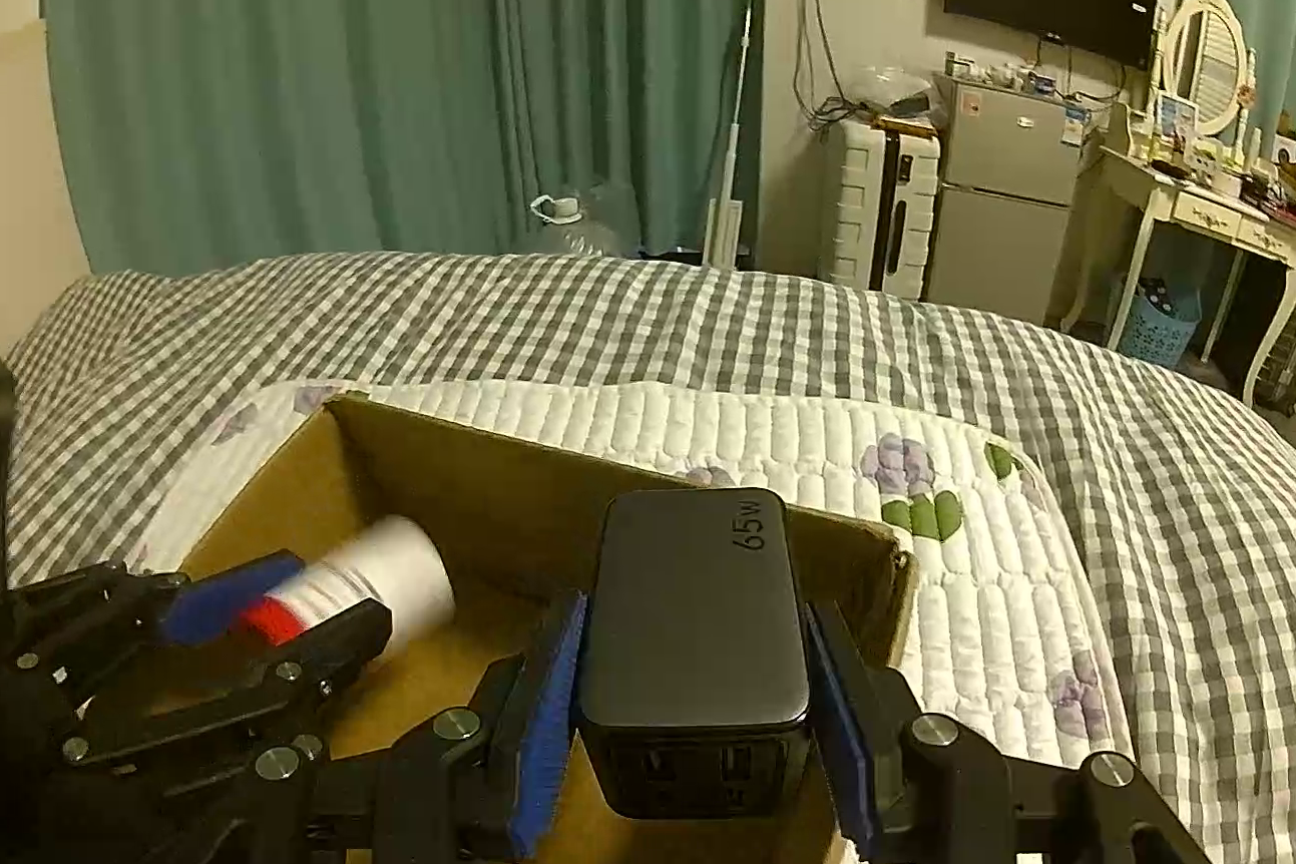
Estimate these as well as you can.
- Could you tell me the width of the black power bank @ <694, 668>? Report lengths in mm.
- Roughly 38 millimetres.
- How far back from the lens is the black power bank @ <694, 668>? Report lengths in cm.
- Roughly 9.9 centimetres.
